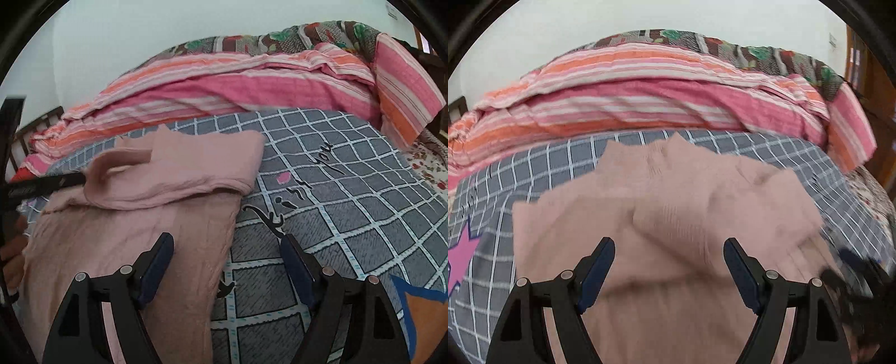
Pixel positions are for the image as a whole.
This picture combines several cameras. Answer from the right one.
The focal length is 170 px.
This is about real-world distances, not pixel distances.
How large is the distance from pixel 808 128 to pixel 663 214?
0.48 meters

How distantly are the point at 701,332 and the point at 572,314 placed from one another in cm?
10.4

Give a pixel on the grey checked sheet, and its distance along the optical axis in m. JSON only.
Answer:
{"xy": [560, 159], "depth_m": 0.241}

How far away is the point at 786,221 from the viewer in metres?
0.19

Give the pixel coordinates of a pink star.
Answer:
[462, 258]

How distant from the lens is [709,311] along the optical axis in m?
0.12

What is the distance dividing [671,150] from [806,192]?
0.24 metres

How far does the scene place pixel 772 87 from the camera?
307 mm

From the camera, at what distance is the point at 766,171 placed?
26.7 centimetres

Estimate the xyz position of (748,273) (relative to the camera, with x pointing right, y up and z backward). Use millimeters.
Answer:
(41, -40, -75)

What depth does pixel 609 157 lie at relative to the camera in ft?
0.80

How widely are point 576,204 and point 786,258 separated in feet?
0.84

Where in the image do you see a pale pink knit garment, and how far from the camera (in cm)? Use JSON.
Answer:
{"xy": [672, 196], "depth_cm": 21.4}

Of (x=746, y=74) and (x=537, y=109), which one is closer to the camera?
(x=537, y=109)

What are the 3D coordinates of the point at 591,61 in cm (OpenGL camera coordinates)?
(-16.3, 27.8, -24.9)

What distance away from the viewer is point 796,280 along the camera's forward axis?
0.13 metres

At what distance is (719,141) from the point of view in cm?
30.3

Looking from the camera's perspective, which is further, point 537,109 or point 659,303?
point 537,109

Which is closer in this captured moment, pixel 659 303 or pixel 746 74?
pixel 659 303

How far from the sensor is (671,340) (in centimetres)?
9.7
